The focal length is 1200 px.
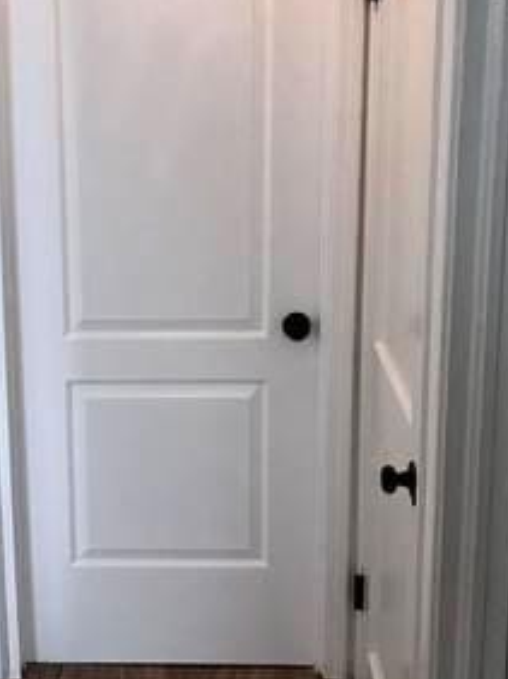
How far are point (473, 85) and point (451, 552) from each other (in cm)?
76

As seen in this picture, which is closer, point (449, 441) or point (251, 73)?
point (449, 441)

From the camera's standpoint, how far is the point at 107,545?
10.3 ft

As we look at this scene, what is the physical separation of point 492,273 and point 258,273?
1.13m

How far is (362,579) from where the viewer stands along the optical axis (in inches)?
120

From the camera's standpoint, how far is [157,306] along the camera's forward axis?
2969 mm

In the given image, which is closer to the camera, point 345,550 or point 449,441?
point 449,441

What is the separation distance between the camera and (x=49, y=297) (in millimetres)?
2944

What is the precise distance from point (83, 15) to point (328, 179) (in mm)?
694

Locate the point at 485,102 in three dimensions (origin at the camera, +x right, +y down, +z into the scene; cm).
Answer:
(34, -35, 183)

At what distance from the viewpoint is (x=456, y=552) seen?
2029 millimetres

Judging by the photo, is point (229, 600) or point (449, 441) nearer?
point (449, 441)

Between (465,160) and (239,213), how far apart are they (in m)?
1.10

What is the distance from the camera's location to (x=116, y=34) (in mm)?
2790

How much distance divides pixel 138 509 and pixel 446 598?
4.02 feet

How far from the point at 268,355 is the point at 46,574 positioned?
0.83 m

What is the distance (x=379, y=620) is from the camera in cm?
280

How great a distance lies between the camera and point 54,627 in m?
3.19

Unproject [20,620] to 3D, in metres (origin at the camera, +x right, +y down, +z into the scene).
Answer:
(-0.62, 0.74, 3.14)

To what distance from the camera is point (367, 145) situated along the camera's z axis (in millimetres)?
2773

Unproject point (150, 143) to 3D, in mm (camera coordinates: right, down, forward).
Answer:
(-248, -470, 2852)
